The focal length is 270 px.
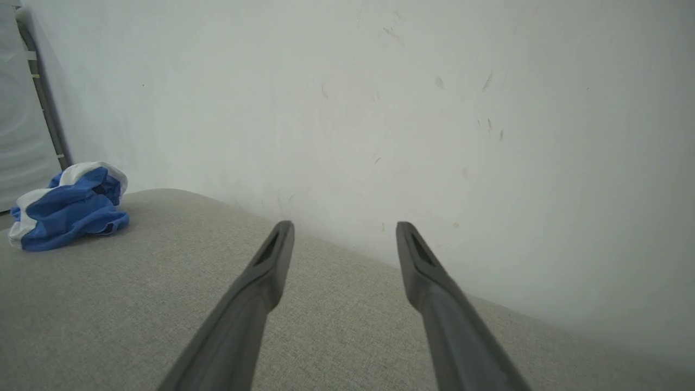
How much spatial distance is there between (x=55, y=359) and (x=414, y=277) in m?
0.324

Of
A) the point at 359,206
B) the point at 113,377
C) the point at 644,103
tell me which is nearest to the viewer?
the point at 113,377

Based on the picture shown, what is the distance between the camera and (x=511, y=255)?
1.281ft

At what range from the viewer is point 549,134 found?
0.317 meters

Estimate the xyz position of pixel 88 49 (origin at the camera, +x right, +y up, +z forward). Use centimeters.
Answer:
(-88.8, 50.1, 87.8)

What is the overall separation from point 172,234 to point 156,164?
2.022ft

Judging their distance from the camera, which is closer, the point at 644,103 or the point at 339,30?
the point at 644,103

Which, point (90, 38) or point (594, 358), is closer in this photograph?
point (594, 358)

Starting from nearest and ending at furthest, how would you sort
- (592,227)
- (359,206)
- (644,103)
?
(644,103)
(592,227)
(359,206)

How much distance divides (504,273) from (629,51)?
0.310 m

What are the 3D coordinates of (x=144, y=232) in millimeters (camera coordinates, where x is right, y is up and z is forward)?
(-306, -58, 401)

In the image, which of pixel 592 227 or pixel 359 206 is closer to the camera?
pixel 592 227

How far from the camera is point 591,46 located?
27.1cm

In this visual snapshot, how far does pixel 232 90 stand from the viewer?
578 mm

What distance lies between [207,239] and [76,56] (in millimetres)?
1103

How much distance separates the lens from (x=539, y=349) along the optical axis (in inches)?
11.16

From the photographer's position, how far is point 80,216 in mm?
357

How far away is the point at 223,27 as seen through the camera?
53.1cm

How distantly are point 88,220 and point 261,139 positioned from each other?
1.056ft

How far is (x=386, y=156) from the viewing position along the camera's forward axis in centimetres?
44.2

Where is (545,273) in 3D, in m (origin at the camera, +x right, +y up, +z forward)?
(0.284, -0.113, 0.374)

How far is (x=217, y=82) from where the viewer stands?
0.595 meters

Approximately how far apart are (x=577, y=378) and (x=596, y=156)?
0.785ft
